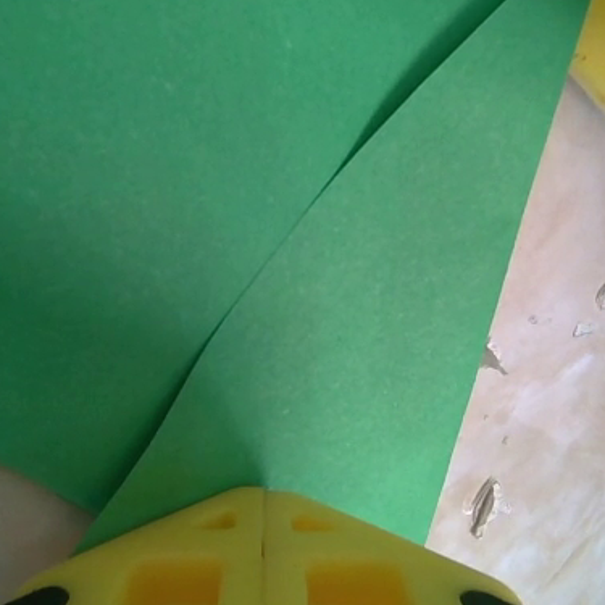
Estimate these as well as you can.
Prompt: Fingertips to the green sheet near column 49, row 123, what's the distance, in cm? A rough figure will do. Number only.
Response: 6

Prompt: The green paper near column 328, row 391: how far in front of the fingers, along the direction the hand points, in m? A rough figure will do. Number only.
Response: 0.01

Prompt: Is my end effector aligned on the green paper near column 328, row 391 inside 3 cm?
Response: Yes

